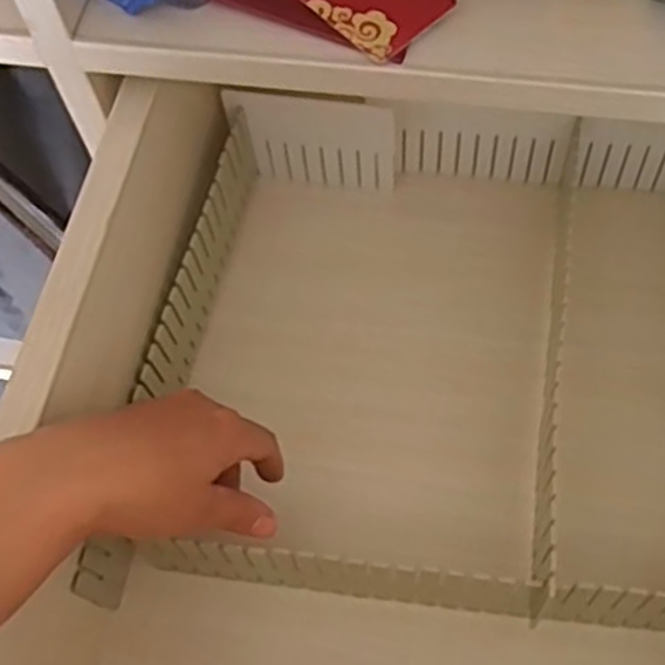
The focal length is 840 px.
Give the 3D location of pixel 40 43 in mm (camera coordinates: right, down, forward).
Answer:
(-143, -142, 413)

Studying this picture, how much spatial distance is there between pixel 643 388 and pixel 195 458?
308 millimetres

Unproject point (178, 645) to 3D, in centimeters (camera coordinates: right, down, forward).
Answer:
(-8.9, 18.1, 50.1)

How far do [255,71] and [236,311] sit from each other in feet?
0.673

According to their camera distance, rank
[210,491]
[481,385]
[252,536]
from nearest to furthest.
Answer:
[210,491]
[252,536]
[481,385]

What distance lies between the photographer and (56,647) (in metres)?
0.463

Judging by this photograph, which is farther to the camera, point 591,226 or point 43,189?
point 591,226

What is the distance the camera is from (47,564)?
12.72 inches

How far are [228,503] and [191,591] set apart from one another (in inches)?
5.37

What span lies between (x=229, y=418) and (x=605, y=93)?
231 millimetres

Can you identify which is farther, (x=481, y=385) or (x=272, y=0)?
(x=481, y=385)

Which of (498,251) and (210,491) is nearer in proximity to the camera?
(210,491)

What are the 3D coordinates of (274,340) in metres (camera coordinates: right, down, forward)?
(-0.038, 0.005, 0.567)

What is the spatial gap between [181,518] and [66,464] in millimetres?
60

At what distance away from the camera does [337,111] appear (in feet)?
1.806

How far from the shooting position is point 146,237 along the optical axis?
18.15 inches

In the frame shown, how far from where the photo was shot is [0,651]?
44.6 centimetres

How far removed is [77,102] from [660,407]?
391mm

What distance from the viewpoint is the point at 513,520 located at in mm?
483

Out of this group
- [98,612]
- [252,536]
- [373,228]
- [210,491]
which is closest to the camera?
[210,491]

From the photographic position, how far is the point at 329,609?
53.5cm

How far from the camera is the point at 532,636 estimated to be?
1.723ft

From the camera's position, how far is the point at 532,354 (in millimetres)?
541
